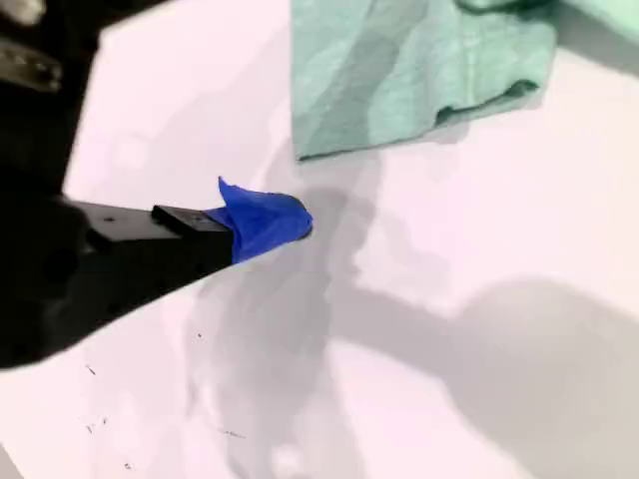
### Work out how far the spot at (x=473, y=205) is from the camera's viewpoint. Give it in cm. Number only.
8.6

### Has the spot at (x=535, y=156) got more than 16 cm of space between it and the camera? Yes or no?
no

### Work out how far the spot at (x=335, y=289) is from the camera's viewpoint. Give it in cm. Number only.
10.6

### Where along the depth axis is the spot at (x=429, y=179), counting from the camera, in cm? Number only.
9.2

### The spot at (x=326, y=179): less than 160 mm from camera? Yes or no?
yes

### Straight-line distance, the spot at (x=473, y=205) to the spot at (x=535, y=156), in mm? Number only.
15

